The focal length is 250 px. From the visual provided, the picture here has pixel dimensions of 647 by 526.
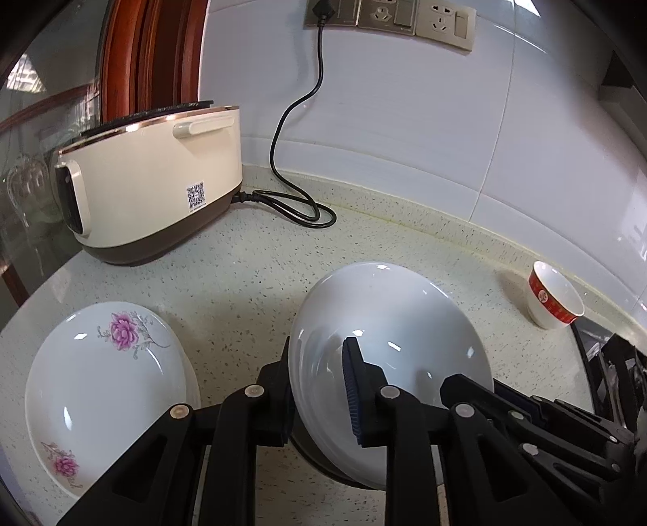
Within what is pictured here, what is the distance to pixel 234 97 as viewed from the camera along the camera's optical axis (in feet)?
1.12

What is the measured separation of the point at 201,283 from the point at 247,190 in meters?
0.24

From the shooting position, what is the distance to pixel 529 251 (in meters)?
0.31

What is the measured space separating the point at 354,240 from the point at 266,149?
0.23 m

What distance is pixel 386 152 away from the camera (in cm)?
33.0

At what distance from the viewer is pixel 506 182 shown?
0.915 feet

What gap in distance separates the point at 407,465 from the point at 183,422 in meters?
0.07

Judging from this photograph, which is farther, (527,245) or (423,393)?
(527,245)

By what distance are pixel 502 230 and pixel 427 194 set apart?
0.473ft

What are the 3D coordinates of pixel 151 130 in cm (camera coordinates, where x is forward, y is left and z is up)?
(15.9, 15.3, 13.4)

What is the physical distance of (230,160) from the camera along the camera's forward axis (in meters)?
0.28

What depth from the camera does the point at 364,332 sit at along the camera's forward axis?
148 mm

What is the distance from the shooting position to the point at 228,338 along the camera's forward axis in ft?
0.61

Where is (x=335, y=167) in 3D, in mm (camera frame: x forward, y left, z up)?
(371, -24, 176)

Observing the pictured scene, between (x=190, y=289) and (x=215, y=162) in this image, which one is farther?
(x=215, y=162)

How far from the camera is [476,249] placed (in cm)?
34.8

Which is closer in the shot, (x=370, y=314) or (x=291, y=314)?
(x=370, y=314)

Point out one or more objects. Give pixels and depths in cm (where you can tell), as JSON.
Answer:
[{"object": "speckled worktop", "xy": [251, 267], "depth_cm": 25.7}, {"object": "cream appliance", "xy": [150, 182], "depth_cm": 18.5}, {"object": "floral plate", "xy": [105, 388]}, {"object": "plain white bowl", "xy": [388, 323], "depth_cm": 15.1}]
